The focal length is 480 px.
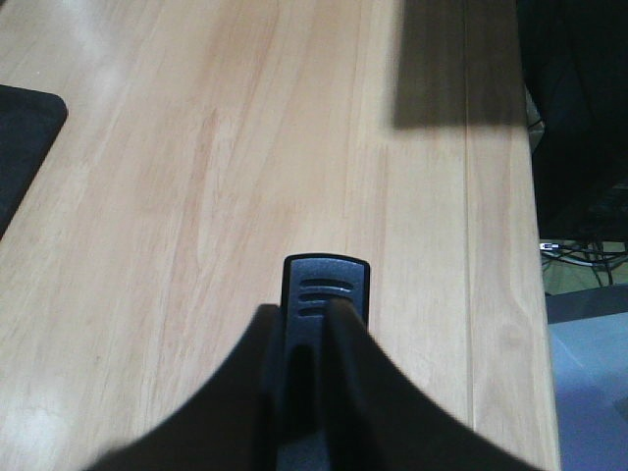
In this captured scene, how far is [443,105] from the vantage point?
30.5 centimetres

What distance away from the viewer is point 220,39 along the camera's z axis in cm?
33.9

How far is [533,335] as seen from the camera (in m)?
0.239

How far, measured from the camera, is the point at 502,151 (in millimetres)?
289

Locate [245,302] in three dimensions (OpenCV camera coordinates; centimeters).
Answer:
(-2.9, 4.5, 24.5)

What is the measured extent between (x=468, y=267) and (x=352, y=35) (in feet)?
0.600

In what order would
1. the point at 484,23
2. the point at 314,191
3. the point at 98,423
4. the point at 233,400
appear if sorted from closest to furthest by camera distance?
the point at 233,400 < the point at 98,423 < the point at 314,191 < the point at 484,23

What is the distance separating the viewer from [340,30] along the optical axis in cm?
34.2

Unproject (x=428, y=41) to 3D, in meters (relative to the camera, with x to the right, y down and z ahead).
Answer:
(0.087, -0.120, 0.334)

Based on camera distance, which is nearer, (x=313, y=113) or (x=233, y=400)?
(x=233, y=400)

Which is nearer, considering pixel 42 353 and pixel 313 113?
pixel 42 353

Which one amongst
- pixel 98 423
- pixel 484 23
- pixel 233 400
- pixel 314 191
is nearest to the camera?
pixel 233 400

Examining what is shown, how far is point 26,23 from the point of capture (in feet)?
1.173

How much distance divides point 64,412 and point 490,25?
1.161 feet

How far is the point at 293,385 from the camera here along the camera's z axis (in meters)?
0.135

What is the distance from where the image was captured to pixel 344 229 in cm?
26.6

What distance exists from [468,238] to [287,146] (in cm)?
11.7

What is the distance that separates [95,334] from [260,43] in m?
0.216

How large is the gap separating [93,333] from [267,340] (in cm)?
18.0

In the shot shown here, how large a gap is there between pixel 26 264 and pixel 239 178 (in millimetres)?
124

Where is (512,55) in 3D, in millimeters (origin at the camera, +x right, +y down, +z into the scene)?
(143, -109, 328)

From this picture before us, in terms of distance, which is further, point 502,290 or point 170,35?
point 170,35

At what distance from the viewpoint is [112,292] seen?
0.821 feet
